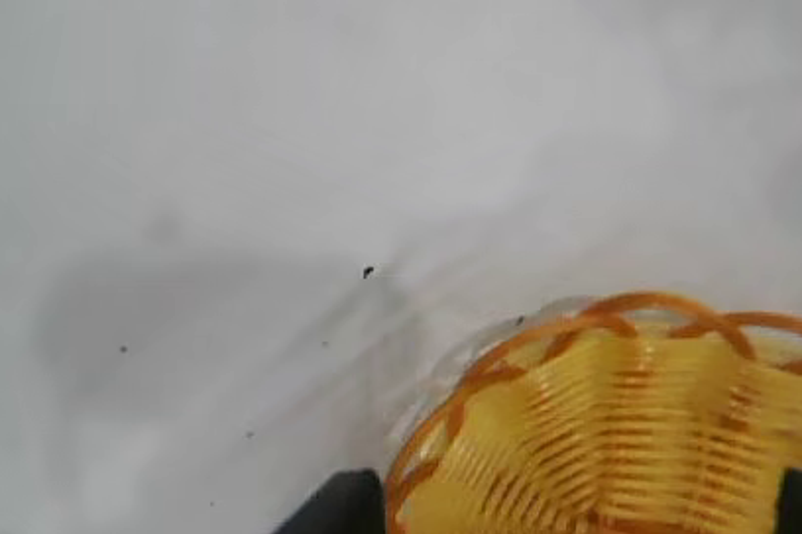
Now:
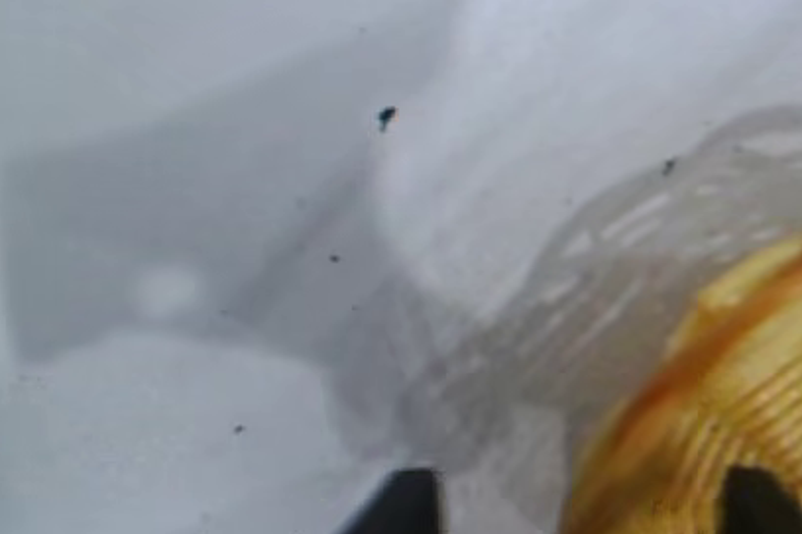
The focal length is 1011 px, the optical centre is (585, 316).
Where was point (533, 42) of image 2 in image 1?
[451, 244]
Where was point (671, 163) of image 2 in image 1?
[521, 318]
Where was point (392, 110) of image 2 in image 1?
[371, 269]
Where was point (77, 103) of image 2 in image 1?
[212, 245]
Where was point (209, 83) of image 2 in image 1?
[280, 244]
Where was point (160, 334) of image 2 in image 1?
[222, 374]
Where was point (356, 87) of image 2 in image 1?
[355, 255]
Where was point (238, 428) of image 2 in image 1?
[252, 437]
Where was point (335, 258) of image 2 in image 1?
[326, 345]
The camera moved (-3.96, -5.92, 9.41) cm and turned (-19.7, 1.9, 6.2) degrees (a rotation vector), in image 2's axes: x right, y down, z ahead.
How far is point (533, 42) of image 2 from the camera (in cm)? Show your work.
Same point in image 1: (451, 244)
Lens distortion: small
Corrected for the turn = (451, 244) rotated by (19.7, -1.9, -6.2) degrees = (375, -111)
Parallax in x = 375 - 533 = -158 px
Pixels from centre = 375 - 585 = -210 px
Depth = (focal length · move right - pixels from centre · move ahead) / parallax = (1011 · (-3.96) - (-210) · 9.41) / (-158) = (-4003.56 - (-1976.1)) / (-158) = -2027.46 / (-158) = 12.8 cm
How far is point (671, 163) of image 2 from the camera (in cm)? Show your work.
Same point in image 1: (521, 318)
Lens distortion: small
Corrected for the turn = (521, 318) rotated by (19.7, -1.9, -6.2) degrees = (463, -34)
Parallax in x = 463 - 671 = -208 px
Pixels from centre = 463 - 585 = -122 px
Depth = (focal length · move right - pixels from centre · move ahead) / parallax = (1011 · (-3.96) - (-122) · 9.41) / (-208) = (-4003.56 - (-1148.02)) / (-208) = -2855.54 / (-208) = 13.7 cm
